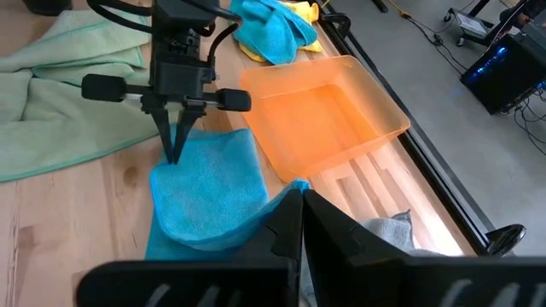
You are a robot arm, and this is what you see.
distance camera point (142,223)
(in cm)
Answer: It's 32.9 centimetres away.
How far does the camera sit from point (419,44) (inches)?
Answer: The depth is 113.2 inches.
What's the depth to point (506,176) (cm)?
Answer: The camera is 211.9 centimetres from point (506,176).
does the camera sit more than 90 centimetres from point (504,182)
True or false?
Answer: true
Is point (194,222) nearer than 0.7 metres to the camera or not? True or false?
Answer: true
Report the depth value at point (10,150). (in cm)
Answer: Estimated at 32.3 centimetres.
